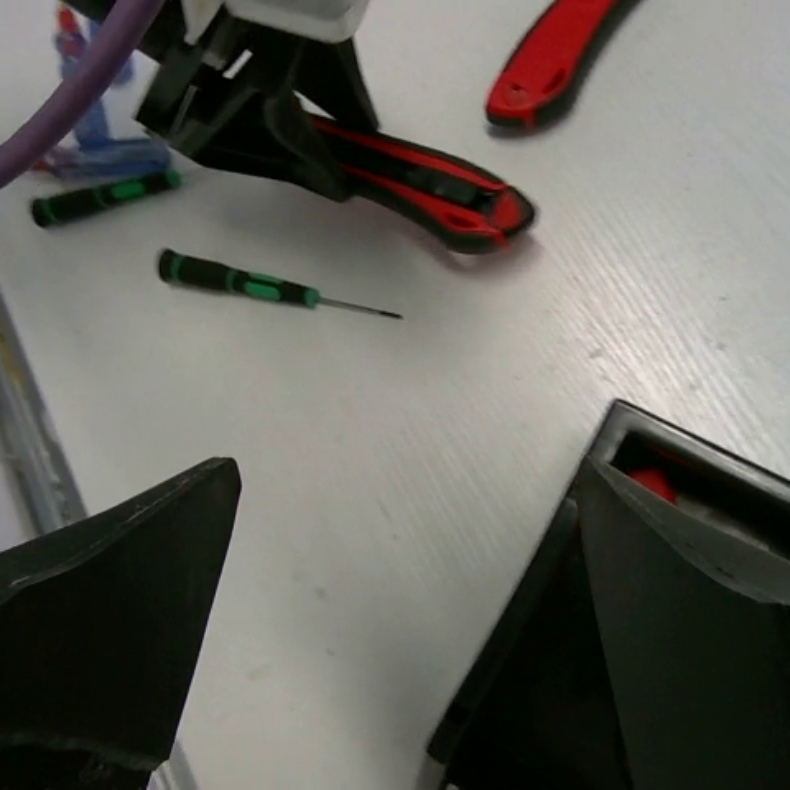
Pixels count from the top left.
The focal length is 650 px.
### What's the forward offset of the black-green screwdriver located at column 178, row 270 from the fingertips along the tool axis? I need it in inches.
8.1 in.

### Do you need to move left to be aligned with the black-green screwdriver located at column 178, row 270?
Yes.

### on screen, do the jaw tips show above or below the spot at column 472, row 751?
Above.

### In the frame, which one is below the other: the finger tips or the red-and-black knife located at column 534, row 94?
The finger tips.

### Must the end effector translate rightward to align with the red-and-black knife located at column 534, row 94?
Yes.

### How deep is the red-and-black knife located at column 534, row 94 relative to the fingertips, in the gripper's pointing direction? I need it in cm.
23.7 cm.

